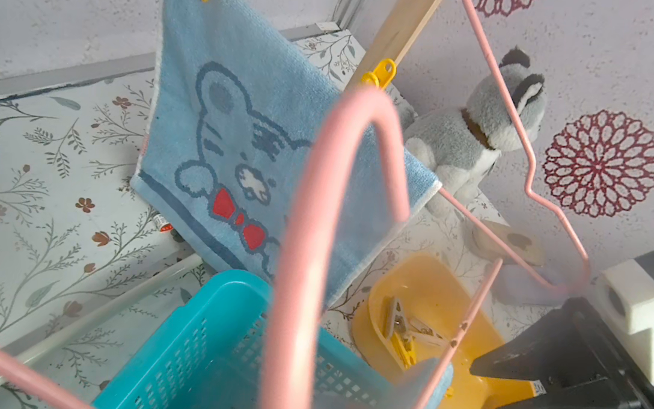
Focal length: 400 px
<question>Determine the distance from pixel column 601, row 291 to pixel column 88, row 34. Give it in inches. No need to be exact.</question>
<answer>roughly 23 inches</answer>
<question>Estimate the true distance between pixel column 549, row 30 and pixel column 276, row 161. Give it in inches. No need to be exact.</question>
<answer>My estimate is 22 inches.</answer>
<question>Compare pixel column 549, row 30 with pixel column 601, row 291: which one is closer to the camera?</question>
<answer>It's pixel column 601, row 291.</answer>
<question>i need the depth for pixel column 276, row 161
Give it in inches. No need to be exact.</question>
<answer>About 14 inches.</answer>
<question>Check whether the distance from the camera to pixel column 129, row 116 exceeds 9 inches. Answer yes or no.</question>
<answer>Yes.</answer>
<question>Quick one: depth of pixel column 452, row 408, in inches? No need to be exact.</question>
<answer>Its depth is about 19 inches.</answer>
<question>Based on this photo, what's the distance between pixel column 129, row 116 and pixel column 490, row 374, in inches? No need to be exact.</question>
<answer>It comes to 19 inches.</answer>
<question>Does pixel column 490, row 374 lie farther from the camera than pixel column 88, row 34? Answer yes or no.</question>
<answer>No.</answer>
